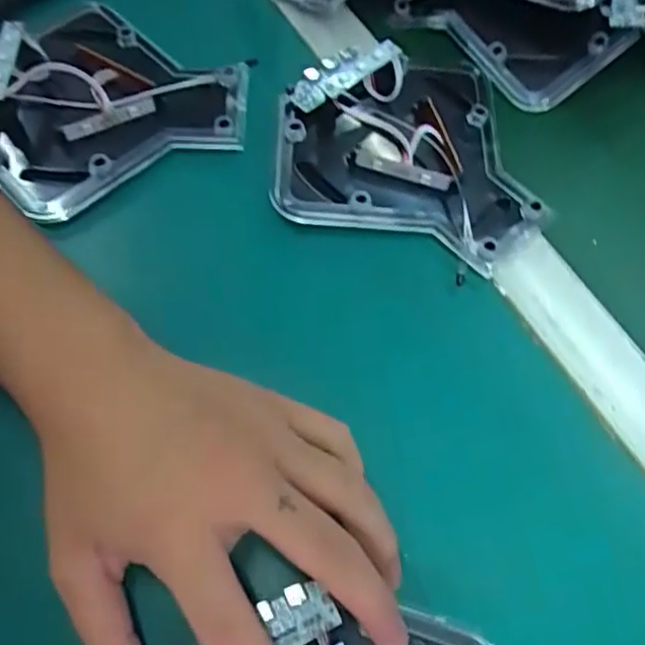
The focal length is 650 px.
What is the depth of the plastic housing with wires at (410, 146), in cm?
34.4
